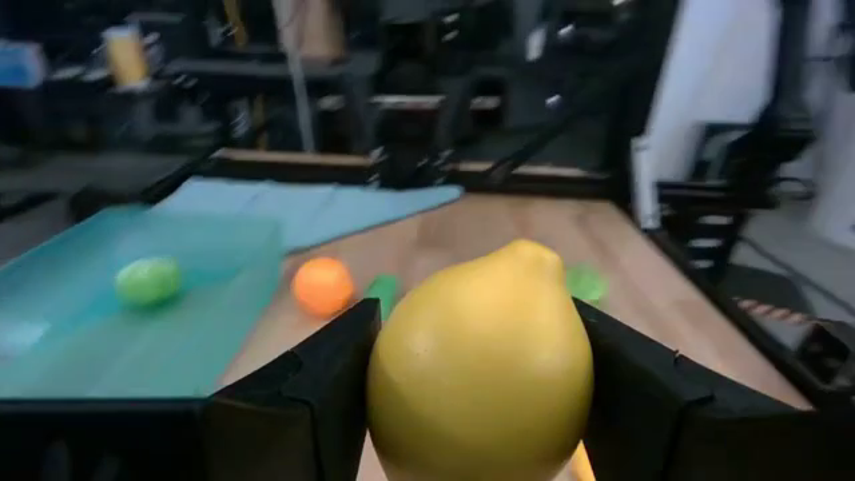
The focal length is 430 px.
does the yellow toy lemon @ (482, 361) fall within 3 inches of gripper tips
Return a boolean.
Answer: true
